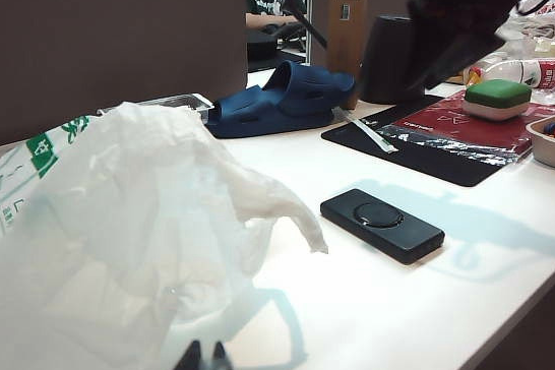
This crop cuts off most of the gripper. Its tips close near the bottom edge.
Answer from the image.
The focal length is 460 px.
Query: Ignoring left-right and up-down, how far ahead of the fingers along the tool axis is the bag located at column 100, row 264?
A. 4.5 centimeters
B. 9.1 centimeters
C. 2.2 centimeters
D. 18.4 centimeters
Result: D
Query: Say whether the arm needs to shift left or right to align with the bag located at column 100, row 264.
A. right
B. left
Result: B
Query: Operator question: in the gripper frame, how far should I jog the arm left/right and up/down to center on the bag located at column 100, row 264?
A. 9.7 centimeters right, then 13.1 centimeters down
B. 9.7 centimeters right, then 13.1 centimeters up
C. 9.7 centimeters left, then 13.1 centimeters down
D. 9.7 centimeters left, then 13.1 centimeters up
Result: C
